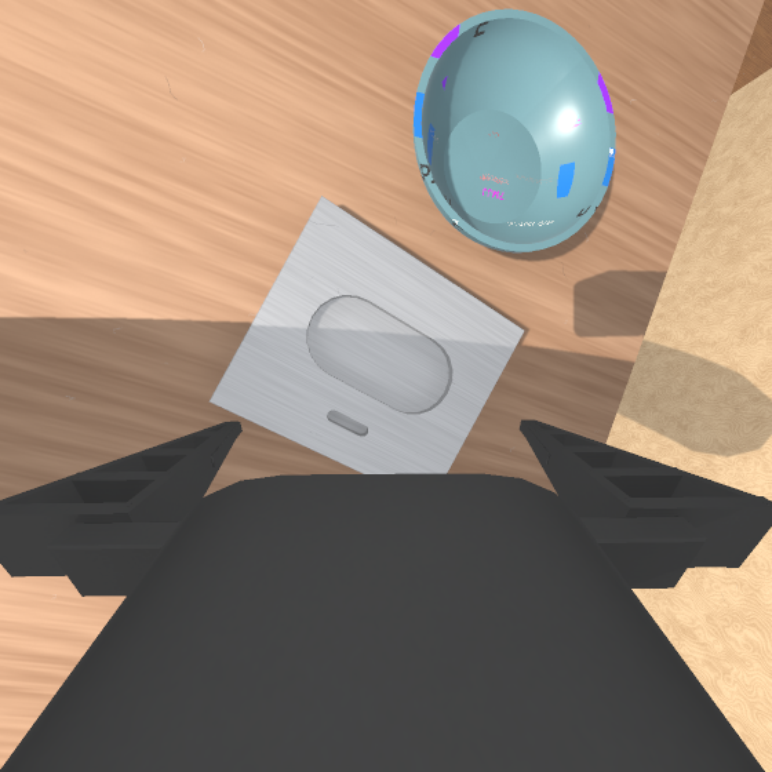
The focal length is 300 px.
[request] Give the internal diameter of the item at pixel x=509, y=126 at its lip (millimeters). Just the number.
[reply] 93
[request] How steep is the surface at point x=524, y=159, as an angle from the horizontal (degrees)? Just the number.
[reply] 0
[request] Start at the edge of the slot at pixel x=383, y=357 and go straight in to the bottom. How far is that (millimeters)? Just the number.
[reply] 5
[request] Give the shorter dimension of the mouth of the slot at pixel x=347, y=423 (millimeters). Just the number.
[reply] 6
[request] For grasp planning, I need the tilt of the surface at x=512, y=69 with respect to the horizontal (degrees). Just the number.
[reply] 46
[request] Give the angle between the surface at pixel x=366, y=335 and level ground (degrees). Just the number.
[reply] 0
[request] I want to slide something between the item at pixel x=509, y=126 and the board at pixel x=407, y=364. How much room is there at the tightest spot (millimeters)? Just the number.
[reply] 20
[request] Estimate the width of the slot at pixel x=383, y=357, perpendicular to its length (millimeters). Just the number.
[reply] 41
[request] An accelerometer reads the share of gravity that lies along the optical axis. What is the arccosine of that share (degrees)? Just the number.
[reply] 12
